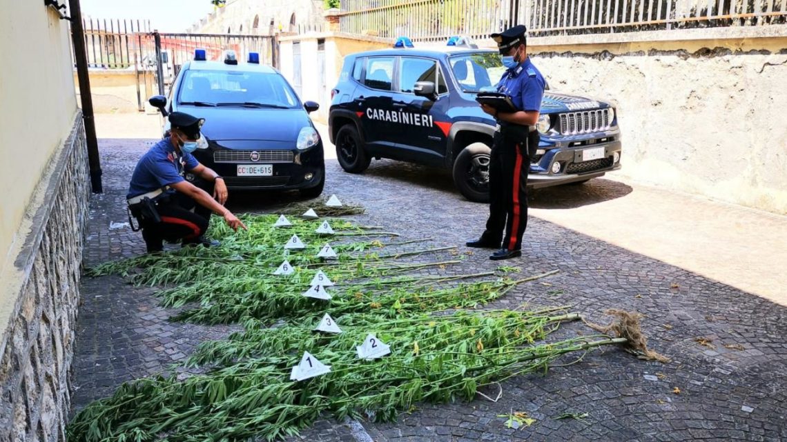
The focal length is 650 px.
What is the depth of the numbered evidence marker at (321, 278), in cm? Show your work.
Opposite edges: (309, 283), (333, 283)
Actual span across the line of sight ≈ 18.8 cm
Span in pixels = 333 - 309 = 24 px
Distance from the camera = focal length × actual span / span in pixels = 650 × 18.8 / 24 = 509.2 cm
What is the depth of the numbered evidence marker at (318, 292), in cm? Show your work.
Opposite edges: (303, 294), (331, 298)
Actual span across the line of sight ≈ 20.3 cm
Span in pixels = √((331 - 303)² + (298 - 294)²) = 28 px
Distance from the camera = focal length × actual span / span in pixels = 650 × 20.3 / 28 = 471.2 cm
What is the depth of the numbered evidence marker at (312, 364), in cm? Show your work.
Opposite edges: (291, 369), (330, 369)
Actual span across the line of sight ≈ 21.3 cm
Span in pixels = 330 - 291 = 39 px
Distance from the camera = focal length × actual span / span in pixels = 650 × 21.3 / 39 = 355.0 cm
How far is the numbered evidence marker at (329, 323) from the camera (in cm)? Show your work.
Opposite edges: (314, 328), (340, 328)
Actual span across the line of sight ≈ 16.8 cm
Span in pixels = 340 - 314 = 26 px
Distance from the camera = focal length × actual span / span in pixels = 650 × 16.8 / 26 = 420.0 cm
